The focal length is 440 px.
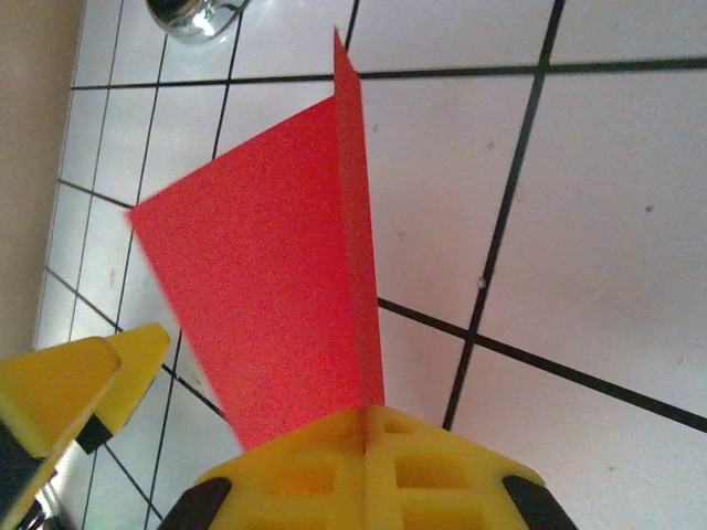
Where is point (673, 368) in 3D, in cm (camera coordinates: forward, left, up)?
(12.6, -9.4, -2.9)

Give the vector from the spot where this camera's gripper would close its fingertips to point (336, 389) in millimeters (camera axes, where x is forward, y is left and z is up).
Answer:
(14, 6, 5)

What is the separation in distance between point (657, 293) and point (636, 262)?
1.1cm

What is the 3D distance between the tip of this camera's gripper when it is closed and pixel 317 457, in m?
0.02

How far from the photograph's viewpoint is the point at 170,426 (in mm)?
302

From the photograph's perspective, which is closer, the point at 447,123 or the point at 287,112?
the point at 447,123

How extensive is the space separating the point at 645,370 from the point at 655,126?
0.07 meters

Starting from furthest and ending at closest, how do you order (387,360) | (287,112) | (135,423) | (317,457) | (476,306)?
1. (135,423)
2. (287,112)
3. (387,360)
4. (476,306)
5. (317,457)

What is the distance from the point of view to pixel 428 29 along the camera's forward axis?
185mm

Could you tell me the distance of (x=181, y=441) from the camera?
292 mm

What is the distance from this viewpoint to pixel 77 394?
141 mm

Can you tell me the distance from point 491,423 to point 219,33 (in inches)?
11.26

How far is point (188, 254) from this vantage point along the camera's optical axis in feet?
0.34

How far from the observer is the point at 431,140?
0.18m

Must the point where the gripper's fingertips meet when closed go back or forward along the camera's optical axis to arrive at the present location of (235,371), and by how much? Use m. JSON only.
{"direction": "forward", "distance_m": 0.018}

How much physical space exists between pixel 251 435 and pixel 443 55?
16.1cm

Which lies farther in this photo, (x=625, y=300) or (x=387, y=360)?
(x=387, y=360)

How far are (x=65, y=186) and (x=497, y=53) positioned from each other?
47.3 centimetres

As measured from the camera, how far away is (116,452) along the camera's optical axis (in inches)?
13.95

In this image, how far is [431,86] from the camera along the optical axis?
18.3cm

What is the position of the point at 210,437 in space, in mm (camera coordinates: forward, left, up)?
(271, 89, -105)

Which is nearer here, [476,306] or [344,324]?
[344,324]

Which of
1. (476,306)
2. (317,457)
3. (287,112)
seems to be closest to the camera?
(317,457)

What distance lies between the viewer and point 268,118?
251mm

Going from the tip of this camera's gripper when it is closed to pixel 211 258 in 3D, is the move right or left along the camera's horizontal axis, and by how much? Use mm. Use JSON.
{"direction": "left", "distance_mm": 36}

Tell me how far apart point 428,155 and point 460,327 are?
72mm

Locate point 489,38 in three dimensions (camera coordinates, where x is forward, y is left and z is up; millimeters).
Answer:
(167, -53, 90)
